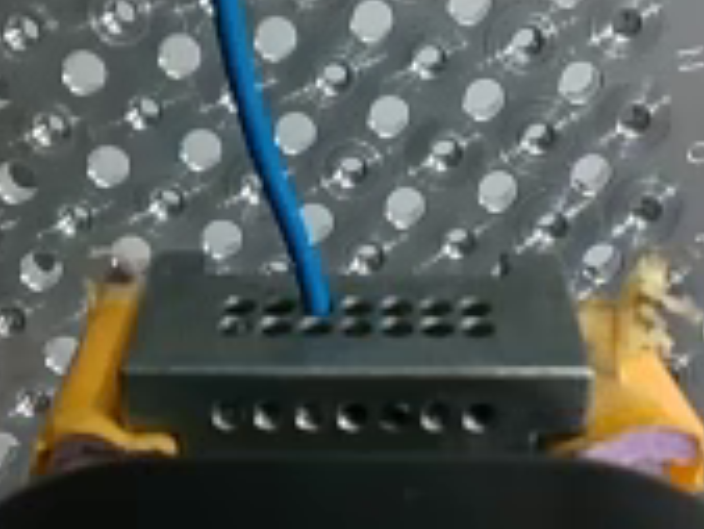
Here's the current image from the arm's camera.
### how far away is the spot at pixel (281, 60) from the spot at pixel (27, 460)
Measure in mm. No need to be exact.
approx. 110 mm

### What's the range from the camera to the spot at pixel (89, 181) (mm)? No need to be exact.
approx. 264 mm

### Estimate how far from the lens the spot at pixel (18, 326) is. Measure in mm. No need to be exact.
approx. 277 mm

